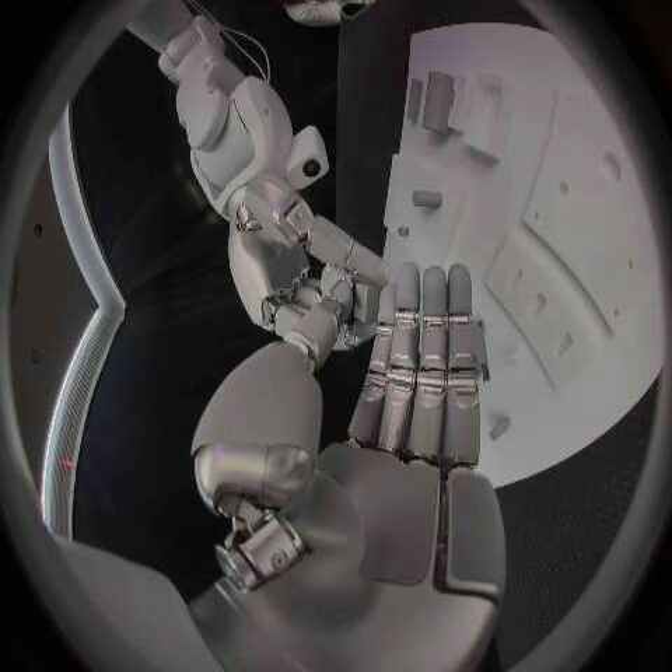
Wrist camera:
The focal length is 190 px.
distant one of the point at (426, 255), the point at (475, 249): The point at (426, 255)
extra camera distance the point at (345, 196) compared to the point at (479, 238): 0.392 m
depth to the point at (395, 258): 0.329 m
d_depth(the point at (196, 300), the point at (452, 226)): 0.993 m
